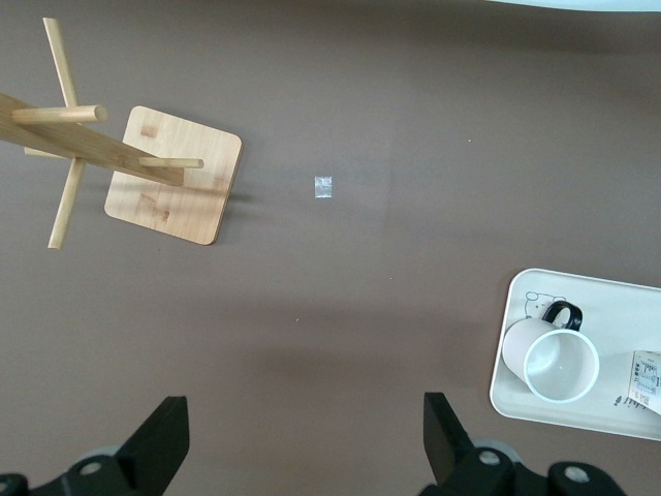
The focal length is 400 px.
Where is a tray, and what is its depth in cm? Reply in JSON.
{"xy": [621, 310], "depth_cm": 57.5}
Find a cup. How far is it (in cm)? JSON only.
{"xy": [554, 359], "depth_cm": 58.0}
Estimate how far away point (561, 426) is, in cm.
58.6
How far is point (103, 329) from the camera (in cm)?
57.9
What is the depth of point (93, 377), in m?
0.58
